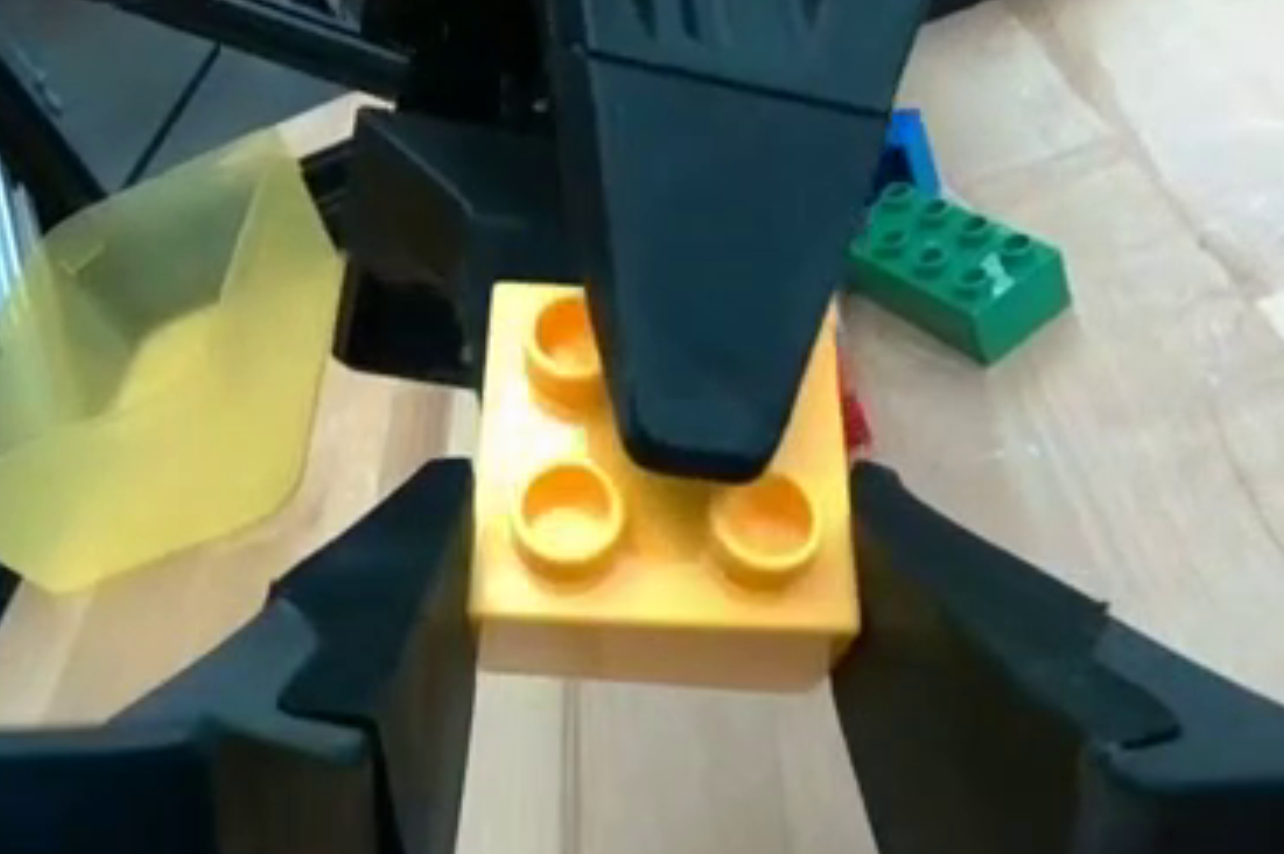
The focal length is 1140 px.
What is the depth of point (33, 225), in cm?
50.8
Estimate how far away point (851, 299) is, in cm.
35.1
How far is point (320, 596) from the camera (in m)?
0.074
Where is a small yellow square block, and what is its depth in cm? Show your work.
Location: (652, 579)
Endpoints: (479, 474), (849, 502)
Size in the image = sqrt((849 - 479)^2 + (502 - 474)^2) = 371 px
True size ≈ 3.1 cm
Distance from the camera = focal length * true size / size in the image = 1140 * 3.1 / 371 = 9.5 cm
